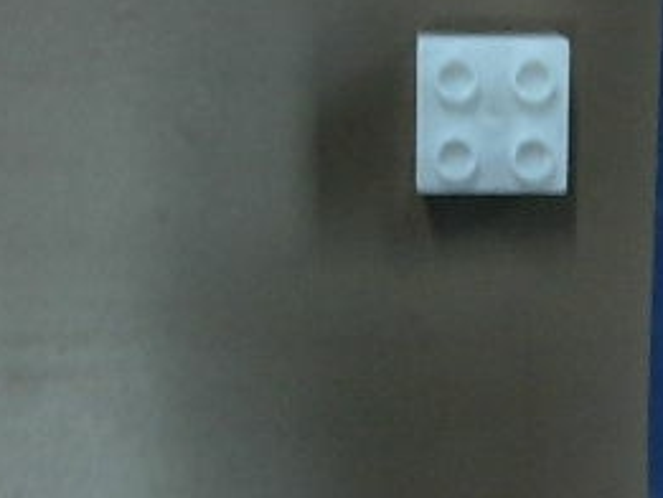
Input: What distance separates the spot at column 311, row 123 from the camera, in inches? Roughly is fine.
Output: ~10 in
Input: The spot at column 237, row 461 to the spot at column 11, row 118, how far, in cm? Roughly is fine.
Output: ~9 cm
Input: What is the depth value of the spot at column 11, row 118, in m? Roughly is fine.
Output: ~0.27 m
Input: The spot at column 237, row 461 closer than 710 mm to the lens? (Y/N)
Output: Y
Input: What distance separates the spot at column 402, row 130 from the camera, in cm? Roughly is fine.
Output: ~27 cm
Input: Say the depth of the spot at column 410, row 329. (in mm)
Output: ~276 mm
